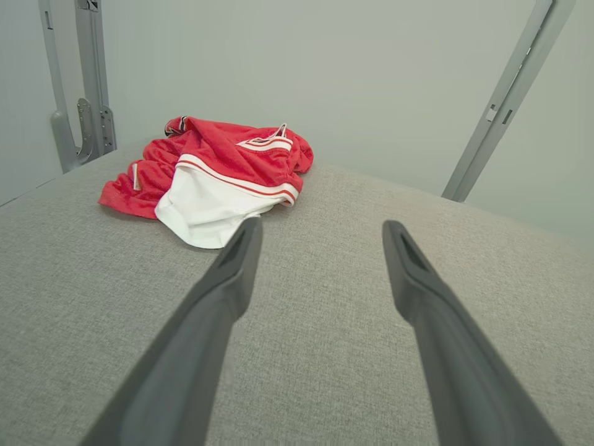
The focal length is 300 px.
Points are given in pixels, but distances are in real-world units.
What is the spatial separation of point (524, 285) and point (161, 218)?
1.244ft

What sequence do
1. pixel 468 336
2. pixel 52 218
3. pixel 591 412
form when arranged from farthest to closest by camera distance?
pixel 52 218
pixel 591 412
pixel 468 336

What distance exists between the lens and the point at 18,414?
0.169 metres

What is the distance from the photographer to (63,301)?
22.0cm

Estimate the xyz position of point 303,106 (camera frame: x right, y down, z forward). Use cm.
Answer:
(1.8, -28.7, 73.2)

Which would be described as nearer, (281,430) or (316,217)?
(281,430)

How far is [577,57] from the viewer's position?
22.37 inches

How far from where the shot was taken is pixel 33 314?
0.209 metres

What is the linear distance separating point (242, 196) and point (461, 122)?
60.8cm

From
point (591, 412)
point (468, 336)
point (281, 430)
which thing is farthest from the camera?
point (591, 412)

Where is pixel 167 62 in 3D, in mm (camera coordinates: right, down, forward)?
(-318, -394, 738)

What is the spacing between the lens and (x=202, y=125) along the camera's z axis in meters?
0.355

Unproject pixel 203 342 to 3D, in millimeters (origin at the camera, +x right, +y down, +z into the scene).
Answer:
(-20, 26, 67)

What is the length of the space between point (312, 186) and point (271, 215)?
3.73 inches

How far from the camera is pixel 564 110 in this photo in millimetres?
623

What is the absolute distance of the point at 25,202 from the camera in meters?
0.301

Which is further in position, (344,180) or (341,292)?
(344,180)

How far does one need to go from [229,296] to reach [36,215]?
30.7cm

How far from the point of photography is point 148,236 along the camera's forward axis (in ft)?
0.921

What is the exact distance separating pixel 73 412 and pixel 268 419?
111mm

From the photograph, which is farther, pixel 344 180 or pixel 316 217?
pixel 344 180

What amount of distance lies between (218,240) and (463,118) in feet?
2.163

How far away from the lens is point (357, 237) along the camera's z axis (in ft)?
1.079
